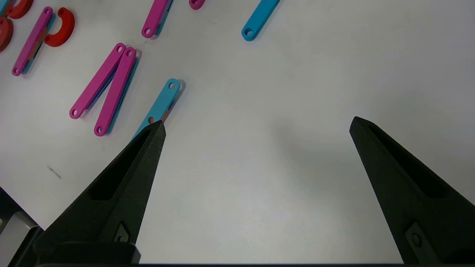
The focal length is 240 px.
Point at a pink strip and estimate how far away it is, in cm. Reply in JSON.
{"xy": [126, 64], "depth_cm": 32.8}
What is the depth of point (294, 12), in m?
0.28
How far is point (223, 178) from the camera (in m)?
0.27
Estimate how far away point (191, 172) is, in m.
0.28
